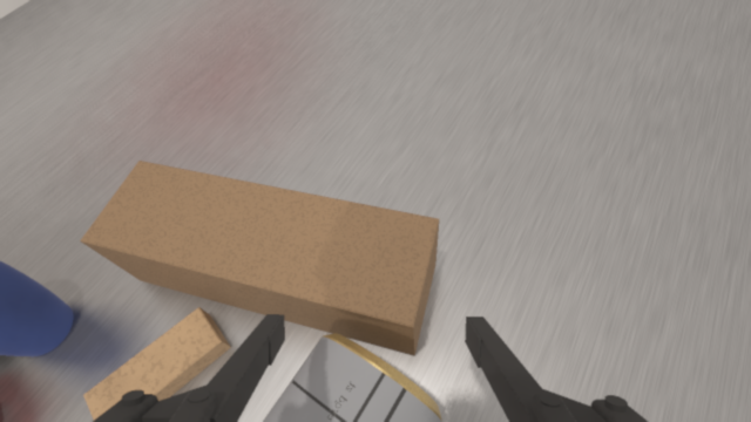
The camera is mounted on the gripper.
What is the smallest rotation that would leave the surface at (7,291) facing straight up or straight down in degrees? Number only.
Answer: 88
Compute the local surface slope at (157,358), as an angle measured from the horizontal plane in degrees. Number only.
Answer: 0
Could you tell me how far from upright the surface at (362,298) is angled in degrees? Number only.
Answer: 90
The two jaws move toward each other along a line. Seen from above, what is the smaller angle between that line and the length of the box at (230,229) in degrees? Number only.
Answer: 16
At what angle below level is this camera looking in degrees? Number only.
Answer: 58
